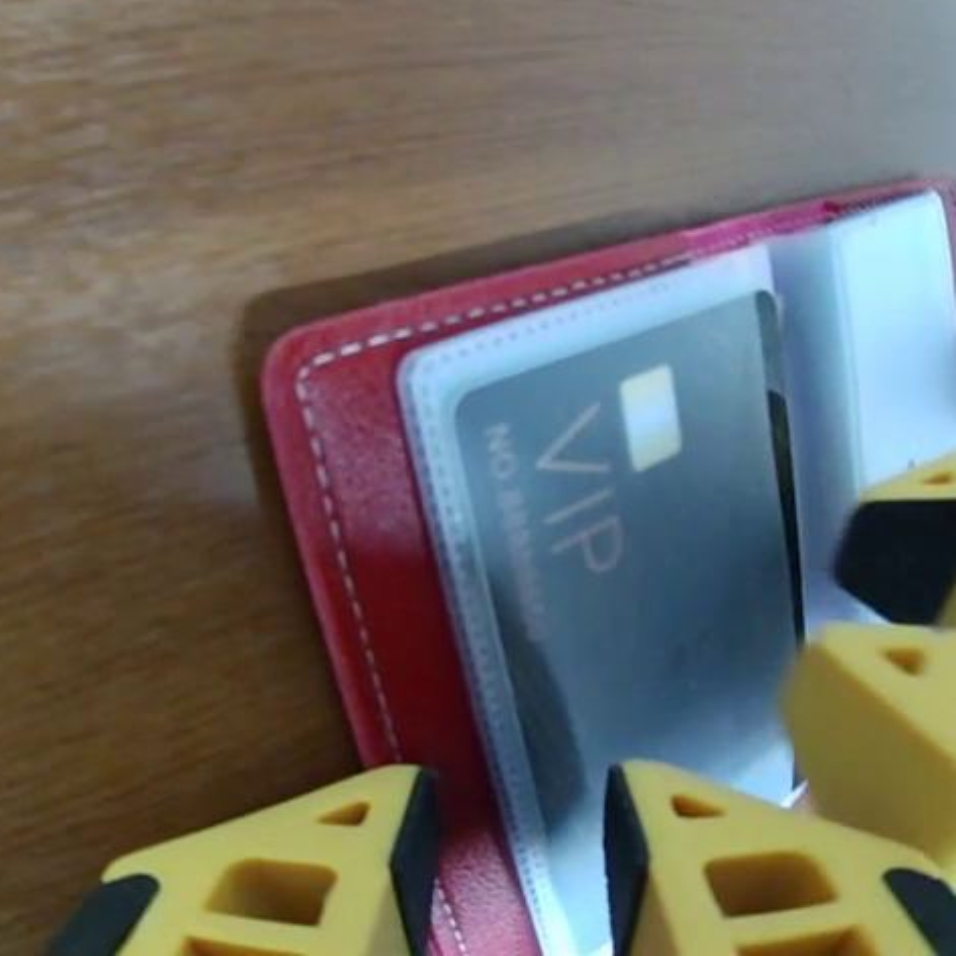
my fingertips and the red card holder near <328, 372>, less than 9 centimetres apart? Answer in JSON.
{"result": true}
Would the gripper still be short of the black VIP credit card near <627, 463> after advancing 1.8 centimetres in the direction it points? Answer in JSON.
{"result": true}
